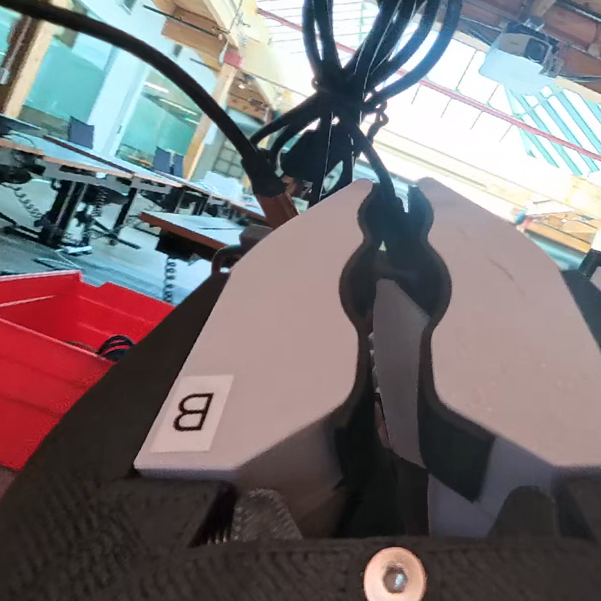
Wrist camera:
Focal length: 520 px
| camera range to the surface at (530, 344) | 8.1 centimeters. |
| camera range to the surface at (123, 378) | 8.8 centimeters. |
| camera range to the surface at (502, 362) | 7.9 centimeters. |
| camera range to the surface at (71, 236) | 472.9 centimeters. |
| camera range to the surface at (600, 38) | 380.7 centimeters. |
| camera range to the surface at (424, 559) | 5.4 centimeters. |
